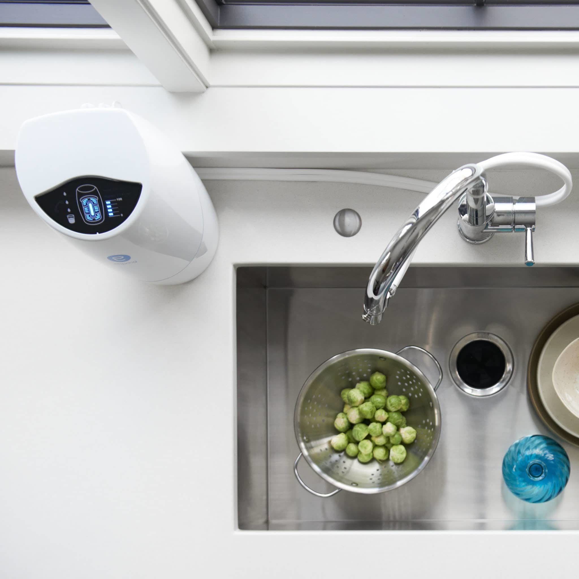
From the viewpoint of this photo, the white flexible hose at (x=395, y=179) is 105 cm away.
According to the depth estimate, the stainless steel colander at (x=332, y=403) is 118 cm from the camera.
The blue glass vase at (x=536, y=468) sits 118 cm from the camera.
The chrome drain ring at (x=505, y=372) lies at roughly 125 cm from the camera.
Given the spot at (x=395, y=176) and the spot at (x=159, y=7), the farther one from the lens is the spot at (x=395, y=176).
